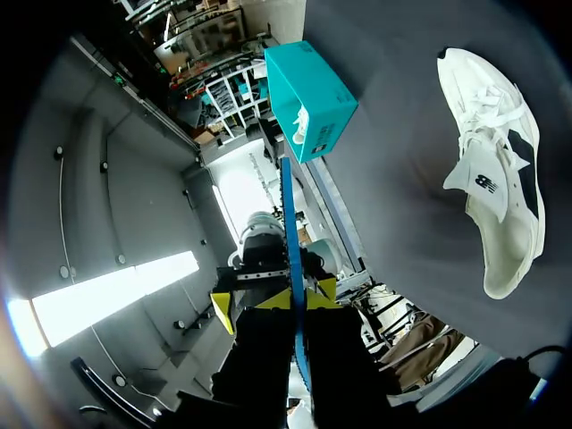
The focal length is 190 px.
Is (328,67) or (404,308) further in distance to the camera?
(404,308)

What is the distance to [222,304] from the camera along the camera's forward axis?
0.492ft

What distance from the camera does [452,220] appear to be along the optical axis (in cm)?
27.1

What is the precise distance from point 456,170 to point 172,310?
3434mm

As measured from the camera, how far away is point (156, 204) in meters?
3.002

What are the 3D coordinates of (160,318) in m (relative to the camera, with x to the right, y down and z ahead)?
(-2.056, 1.452, 1.903)

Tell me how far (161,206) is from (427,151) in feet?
13.994

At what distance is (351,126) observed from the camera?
0.481 m

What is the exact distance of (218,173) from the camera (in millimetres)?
4749

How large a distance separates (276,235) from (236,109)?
4.163m

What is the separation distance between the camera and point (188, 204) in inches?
172.35

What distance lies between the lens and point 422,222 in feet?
1.225

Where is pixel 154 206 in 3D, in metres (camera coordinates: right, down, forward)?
(-2.900, -0.277, 2.902)

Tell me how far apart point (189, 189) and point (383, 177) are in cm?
535.4

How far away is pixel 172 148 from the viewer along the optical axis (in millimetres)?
3470

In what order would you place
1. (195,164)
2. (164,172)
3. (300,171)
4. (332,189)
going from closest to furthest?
(332,189)
(300,171)
(164,172)
(195,164)

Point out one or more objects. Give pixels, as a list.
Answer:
- white shoe (511, 236)

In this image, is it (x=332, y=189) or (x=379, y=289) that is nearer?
(x=332, y=189)
